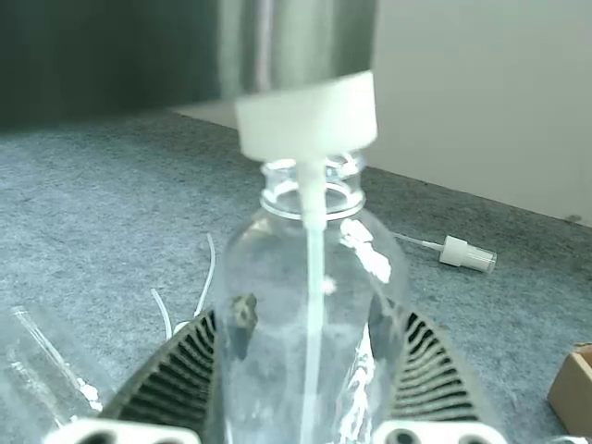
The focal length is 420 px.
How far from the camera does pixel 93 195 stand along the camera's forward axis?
0.417 meters

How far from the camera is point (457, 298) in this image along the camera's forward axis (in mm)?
318

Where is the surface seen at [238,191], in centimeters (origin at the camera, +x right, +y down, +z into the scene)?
(-7.3, -3.2, 43.9)

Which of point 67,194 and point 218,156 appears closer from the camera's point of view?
point 67,194

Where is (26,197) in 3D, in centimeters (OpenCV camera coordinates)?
(-27.3, -2.4, 40.7)

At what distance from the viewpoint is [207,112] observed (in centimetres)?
60.1

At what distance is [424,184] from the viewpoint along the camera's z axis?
47.1 cm

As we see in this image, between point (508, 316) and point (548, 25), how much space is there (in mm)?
252

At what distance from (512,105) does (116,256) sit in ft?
1.258

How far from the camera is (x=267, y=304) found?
0.302ft

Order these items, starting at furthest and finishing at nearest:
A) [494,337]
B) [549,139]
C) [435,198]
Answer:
[435,198], [549,139], [494,337]

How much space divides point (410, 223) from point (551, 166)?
14.9cm

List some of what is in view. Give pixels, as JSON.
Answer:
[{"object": "clear bottle", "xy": [302, 277]}]

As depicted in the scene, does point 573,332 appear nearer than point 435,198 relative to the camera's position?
Yes

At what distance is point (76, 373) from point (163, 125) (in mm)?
410

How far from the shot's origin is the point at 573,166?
1.311ft

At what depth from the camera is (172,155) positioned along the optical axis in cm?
50.5

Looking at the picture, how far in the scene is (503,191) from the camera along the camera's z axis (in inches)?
17.40
